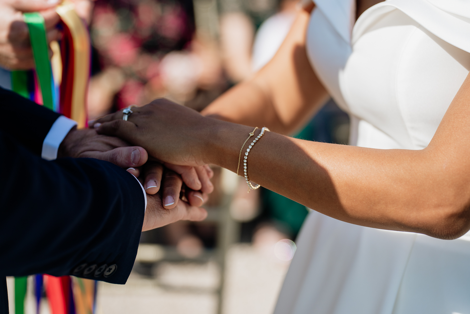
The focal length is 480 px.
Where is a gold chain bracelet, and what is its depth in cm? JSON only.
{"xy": [246, 159], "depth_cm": 46.5}
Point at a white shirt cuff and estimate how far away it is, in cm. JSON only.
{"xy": [56, 137], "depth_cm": 54.3}
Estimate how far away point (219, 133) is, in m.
0.48
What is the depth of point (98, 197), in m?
0.40
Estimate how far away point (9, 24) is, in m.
0.55
